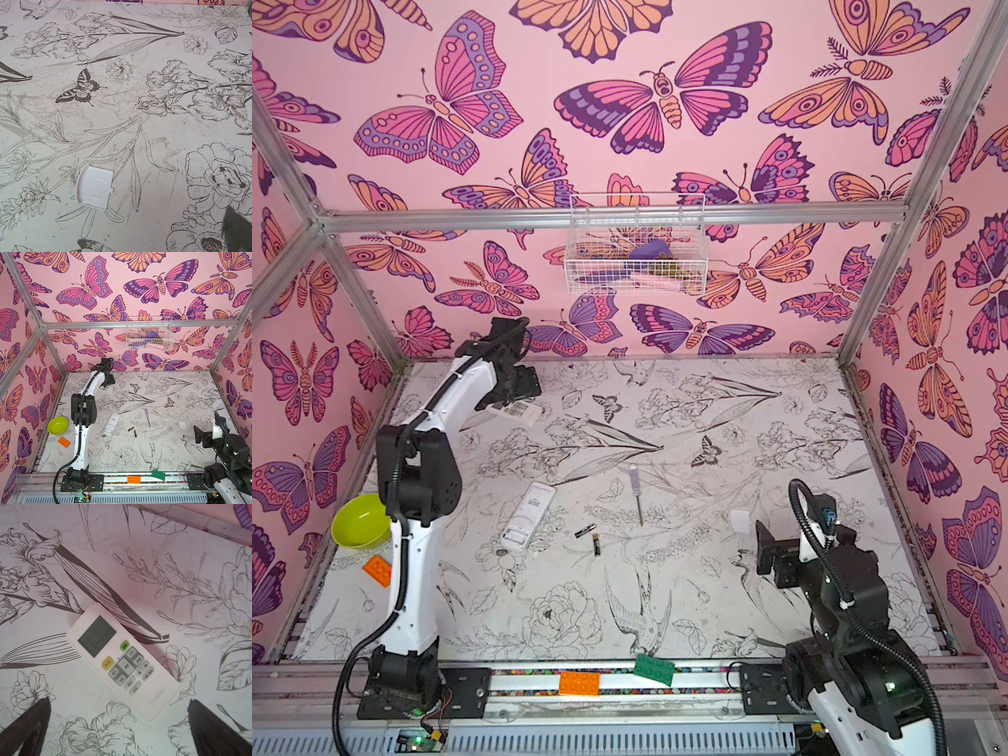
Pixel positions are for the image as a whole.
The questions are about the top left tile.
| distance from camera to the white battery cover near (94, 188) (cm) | 31.3 |
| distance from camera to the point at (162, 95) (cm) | 40.6 |
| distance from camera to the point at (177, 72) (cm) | 43.8 |
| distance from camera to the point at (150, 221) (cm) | 29.8 |
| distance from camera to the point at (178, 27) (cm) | 51.9 |
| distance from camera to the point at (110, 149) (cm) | 34.6 |
